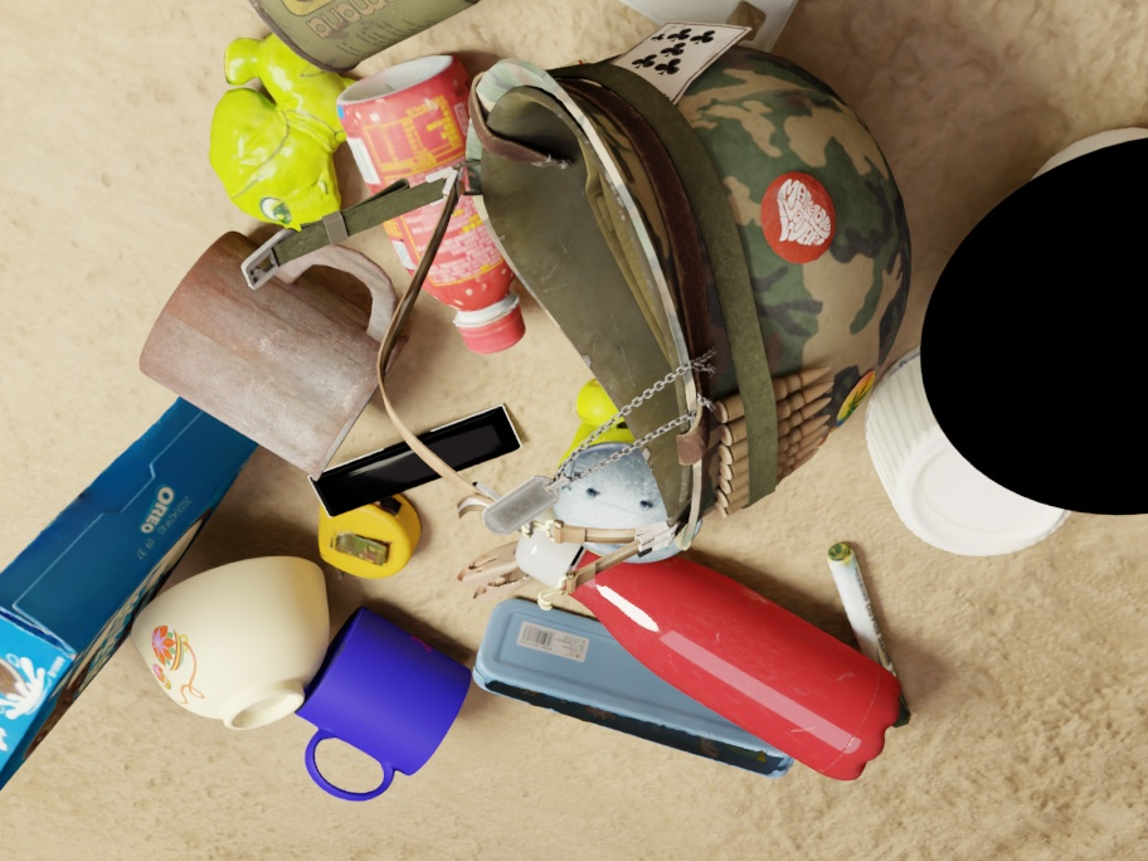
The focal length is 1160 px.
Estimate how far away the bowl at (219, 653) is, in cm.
70.9
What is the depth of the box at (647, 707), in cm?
72.9
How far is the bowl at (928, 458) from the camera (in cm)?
58.2
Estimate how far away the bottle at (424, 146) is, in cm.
54.9
